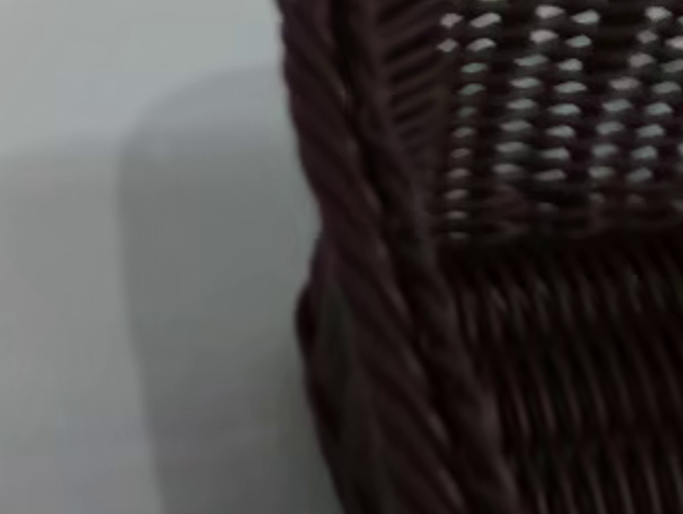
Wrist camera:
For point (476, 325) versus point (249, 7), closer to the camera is point (476, 325).
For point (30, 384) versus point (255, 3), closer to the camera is point (30, 384).
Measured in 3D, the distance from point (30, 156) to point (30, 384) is 7.1 centimetres.
